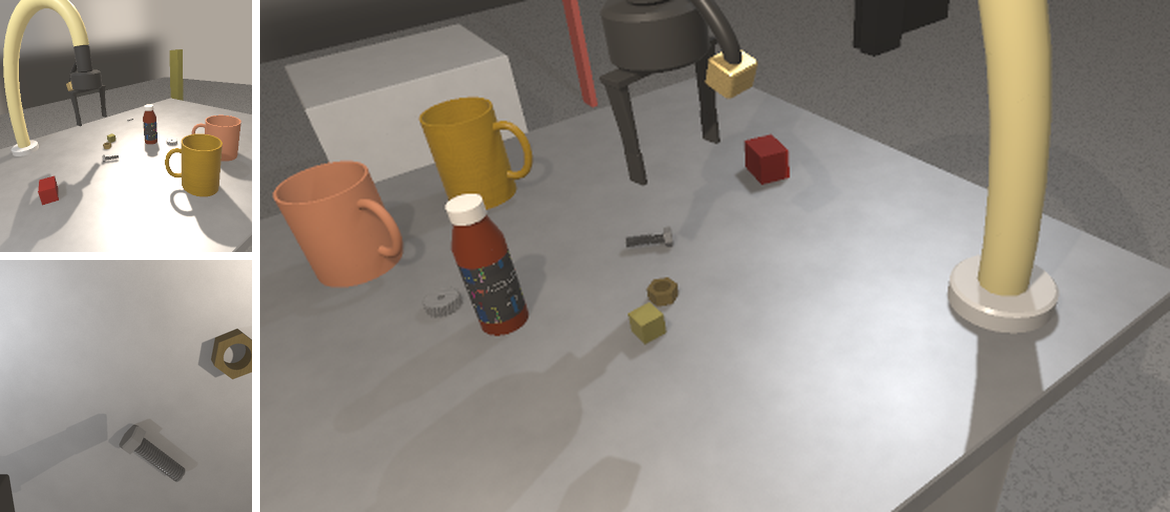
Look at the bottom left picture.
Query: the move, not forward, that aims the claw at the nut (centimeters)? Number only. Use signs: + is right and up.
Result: (+6.1, +1.1)
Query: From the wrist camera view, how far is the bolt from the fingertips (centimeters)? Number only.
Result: 11.8
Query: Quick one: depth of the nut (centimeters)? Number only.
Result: 20.5
